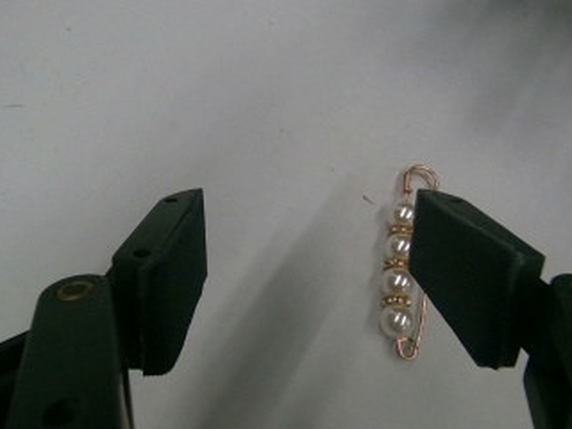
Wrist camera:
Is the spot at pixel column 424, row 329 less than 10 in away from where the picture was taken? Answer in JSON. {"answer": true}
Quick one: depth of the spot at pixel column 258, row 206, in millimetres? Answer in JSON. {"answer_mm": 145}
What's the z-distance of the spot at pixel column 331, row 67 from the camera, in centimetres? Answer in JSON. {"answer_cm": 17.5}
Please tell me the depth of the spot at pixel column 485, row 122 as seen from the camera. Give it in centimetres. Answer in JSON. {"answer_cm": 18.0}
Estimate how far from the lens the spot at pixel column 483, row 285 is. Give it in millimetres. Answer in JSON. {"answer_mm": 80}
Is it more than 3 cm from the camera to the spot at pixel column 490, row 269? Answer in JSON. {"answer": true}
